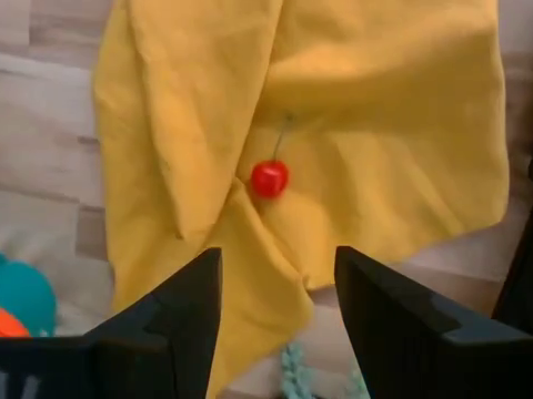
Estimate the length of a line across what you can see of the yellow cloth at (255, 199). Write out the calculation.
Actual span ≈ 26.4 cm
Edges: (104, 199), (508, 199)
Apparent span = 508 - 104 = 404 px
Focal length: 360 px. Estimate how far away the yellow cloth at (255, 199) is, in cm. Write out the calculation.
Depth = focal length * actual span / apparent span = 360 * 26.4 / 404 = 23.5 cm
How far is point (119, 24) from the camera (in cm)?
21.7
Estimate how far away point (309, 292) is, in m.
0.261
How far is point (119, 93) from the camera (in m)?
0.226
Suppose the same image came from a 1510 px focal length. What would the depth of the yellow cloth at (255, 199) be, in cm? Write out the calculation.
Depth = focal length * actual span / apparent span = 1510 * 26.4 / 404 = 98.7 cm
